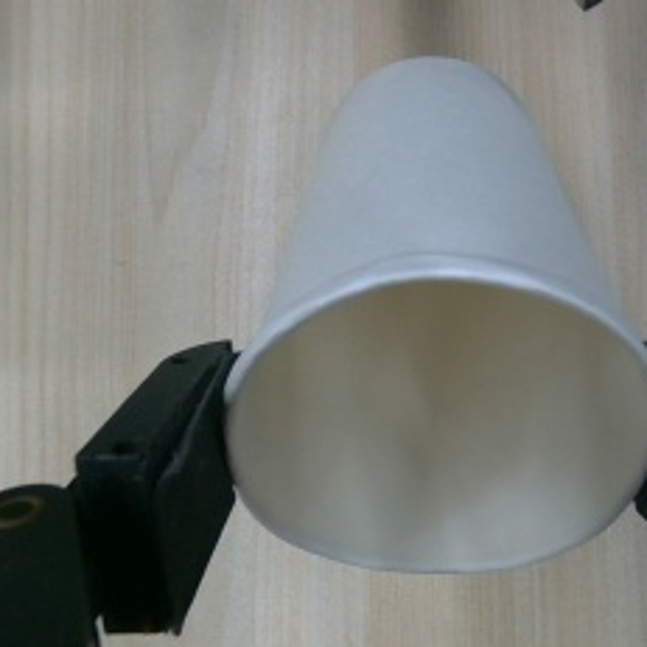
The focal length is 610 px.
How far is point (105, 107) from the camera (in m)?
0.215
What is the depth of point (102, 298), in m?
0.208
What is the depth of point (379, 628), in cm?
18.5
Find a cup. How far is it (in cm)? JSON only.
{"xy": [480, 455], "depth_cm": 9.5}
